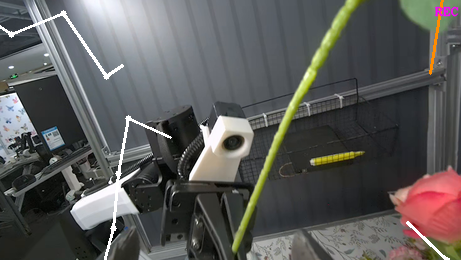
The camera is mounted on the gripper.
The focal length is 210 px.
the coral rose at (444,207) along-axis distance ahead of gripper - 0.066 m.
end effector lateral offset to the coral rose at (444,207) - Right by 0.198 m.
